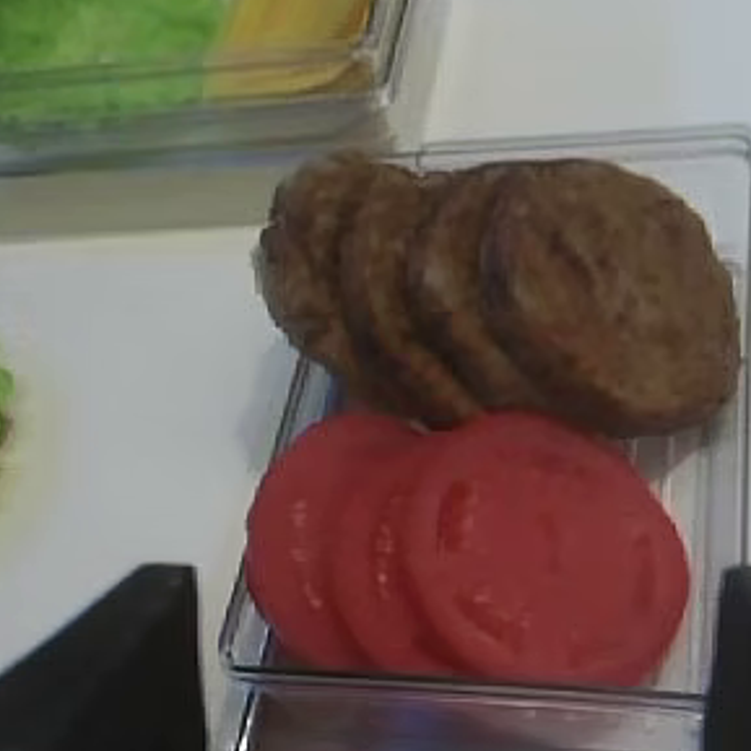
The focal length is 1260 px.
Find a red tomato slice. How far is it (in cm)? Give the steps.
Pixel: (547, 565)
Endpoints: (407, 540), (684, 557)
Size in the image = √((684 - 407)² + (557 - 540)²) = 278 px
Physical size ≈ 7.6 cm
Distance = focal length · physical size / size in the image = 1260 · 7.6 / 278 = 34.4 cm
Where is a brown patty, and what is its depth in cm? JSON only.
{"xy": [604, 281], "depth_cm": 37.0}
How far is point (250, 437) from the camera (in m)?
0.422
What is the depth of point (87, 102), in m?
0.474
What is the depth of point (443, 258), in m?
0.364
